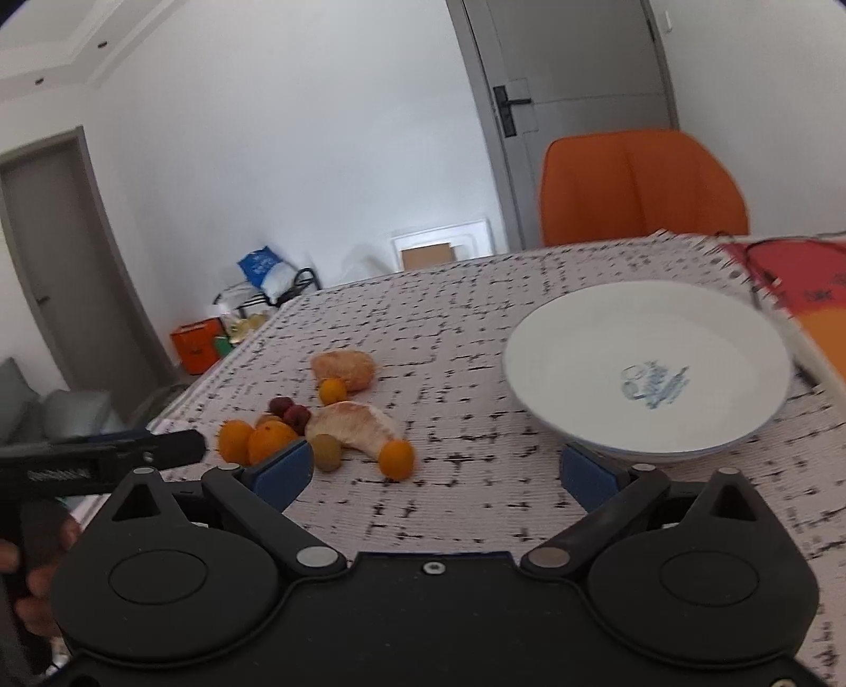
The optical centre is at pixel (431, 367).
Question: Estimate the camera-relative 3D coordinates of the small kumquat. Units: cm. Axes: x right, y down, z forward.
Answer: -2.3, 6.8, 23.9

